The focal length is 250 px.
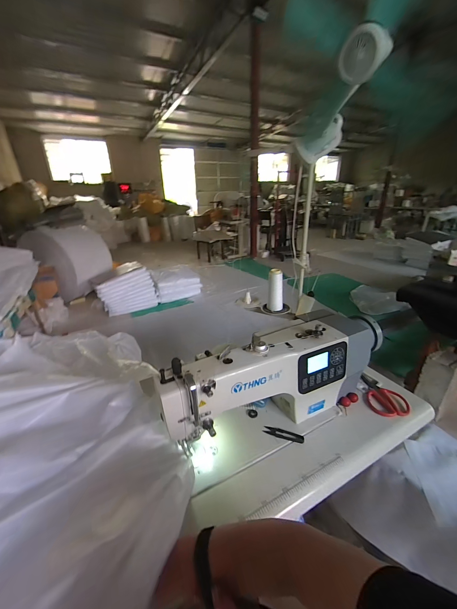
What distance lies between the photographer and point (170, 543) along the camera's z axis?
14.68 inches

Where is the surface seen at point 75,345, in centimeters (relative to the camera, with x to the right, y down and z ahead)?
(-84.7, 22.7, 137.8)

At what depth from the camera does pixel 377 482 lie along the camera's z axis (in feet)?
2.613

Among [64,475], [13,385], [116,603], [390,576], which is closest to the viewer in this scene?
[390,576]

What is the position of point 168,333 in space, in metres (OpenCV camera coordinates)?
(-0.623, 0.303, 2.595)

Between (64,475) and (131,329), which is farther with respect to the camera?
(131,329)

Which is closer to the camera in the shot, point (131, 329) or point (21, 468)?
point (21, 468)

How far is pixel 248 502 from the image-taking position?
52.8 cm

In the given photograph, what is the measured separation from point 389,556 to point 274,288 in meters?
0.974

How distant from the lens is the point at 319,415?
68.2 cm

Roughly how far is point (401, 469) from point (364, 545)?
444 mm

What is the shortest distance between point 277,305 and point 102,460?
0.793 m

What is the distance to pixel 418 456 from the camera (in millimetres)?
775

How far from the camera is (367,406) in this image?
2.288 ft

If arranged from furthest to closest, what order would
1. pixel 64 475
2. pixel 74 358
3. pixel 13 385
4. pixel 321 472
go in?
pixel 74 358 → pixel 13 385 → pixel 321 472 → pixel 64 475

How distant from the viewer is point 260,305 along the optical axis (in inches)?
44.22

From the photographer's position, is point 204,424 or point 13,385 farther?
point 13,385

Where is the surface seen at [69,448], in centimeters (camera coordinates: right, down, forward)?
(-33.2, 30.3, 52.3)

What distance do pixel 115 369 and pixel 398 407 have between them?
3.917 feet

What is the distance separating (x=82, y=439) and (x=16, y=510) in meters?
0.138

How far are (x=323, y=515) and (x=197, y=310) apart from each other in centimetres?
215.8

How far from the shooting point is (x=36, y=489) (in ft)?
1.497

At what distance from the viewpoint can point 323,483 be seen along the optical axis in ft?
1.703
